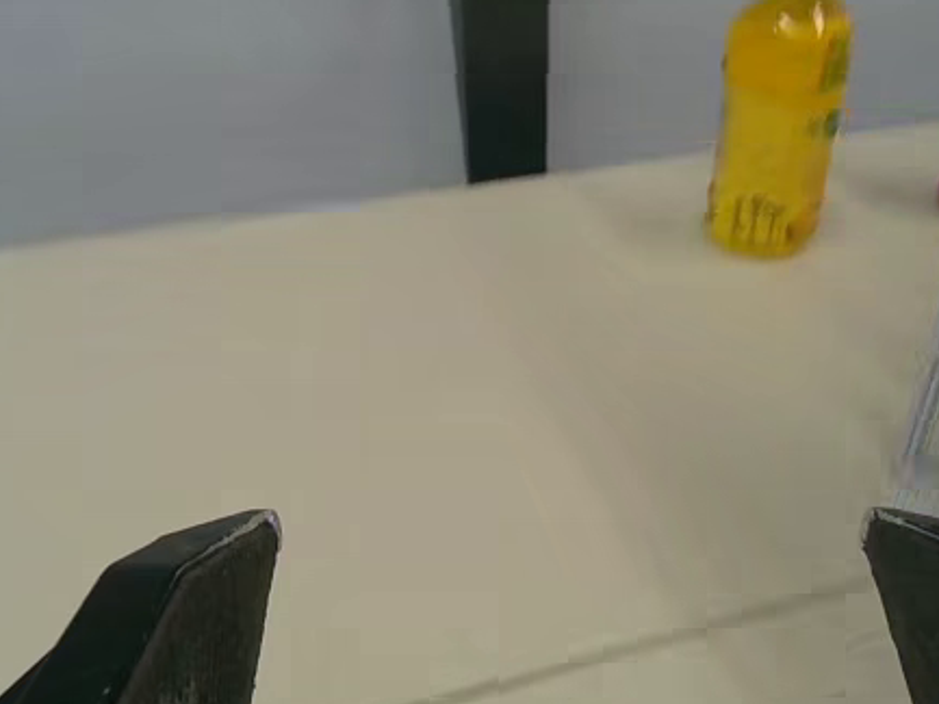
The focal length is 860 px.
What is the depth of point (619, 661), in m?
0.269
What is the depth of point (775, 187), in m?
0.447
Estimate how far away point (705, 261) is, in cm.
48.1
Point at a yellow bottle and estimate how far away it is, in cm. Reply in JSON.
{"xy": [790, 42], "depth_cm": 40.5}
